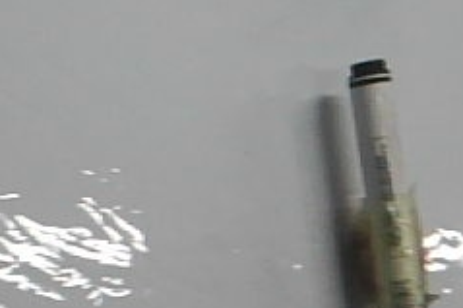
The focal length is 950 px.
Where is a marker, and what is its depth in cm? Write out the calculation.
Location: (390, 210)
Edges: (372, 248), (420, 242)
Span in pixels = √((420 − 372)² + (248 − 242)²) = 48 px
Real span ≈ 1.7 cm
Distance from the camera = focal length × real span / span in pixels = 950 × 1.7 / 48 = 33.6 cm
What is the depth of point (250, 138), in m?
0.341
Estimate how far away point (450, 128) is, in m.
0.373
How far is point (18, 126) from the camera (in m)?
0.310
